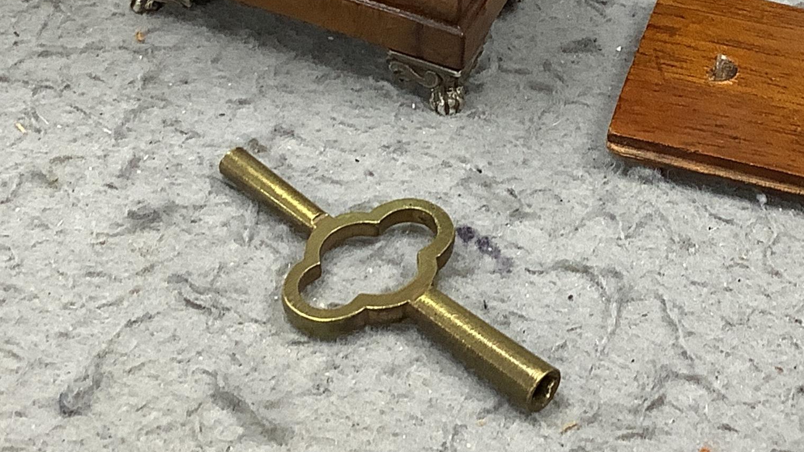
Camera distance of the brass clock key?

36.4 centimeters

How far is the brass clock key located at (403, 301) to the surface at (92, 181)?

5.5 centimeters

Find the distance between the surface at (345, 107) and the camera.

40.0 centimeters

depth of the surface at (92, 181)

38.6 centimeters

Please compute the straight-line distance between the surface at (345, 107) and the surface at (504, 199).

3.2 centimeters

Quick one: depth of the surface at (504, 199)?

38.6 centimeters

